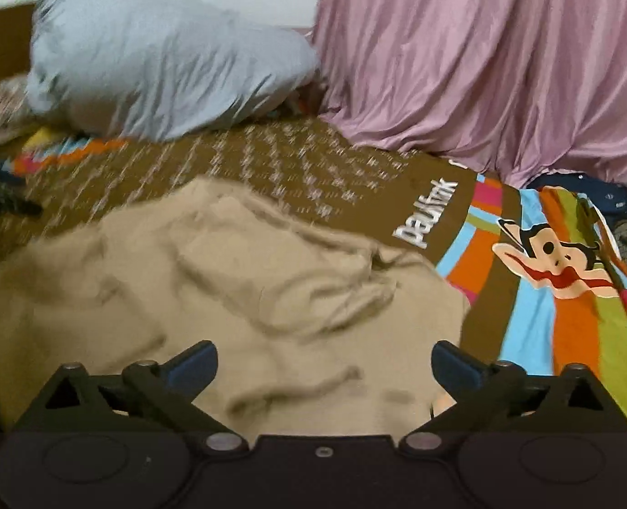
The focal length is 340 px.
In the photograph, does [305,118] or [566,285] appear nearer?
[566,285]

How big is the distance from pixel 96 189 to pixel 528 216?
1.034 metres

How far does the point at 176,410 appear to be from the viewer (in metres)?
0.068

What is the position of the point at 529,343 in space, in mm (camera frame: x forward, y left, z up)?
(389, -295, -121)

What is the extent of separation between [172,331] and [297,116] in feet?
3.587

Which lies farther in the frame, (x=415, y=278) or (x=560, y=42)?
(x=560, y=42)

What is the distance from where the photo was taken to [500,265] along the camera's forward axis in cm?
57.1

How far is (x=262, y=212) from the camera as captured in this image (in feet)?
1.521

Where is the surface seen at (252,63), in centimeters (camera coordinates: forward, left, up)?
(93.2, 19.1, 59.4)

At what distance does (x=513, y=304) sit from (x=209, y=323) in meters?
0.450

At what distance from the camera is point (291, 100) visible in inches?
51.89

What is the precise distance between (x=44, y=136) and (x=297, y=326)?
3.200ft

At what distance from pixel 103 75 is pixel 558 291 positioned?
3.691ft

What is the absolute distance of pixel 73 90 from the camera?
63.6cm

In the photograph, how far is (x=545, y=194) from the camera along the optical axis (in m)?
0.880

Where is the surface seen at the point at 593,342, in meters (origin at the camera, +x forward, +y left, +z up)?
(0.356, -0.402, -0.125)

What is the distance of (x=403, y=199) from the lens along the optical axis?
740 millimetres

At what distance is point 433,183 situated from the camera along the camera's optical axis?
0.860 m

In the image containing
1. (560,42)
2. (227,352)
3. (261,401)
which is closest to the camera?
(261,401)

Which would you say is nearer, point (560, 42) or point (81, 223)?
point (81, 223)

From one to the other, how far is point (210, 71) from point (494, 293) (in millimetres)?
922

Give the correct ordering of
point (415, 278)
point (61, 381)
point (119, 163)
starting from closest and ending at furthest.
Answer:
point (61, 381), point (415, 278), point (119, 163)

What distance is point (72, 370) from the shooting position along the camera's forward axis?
0.075 m
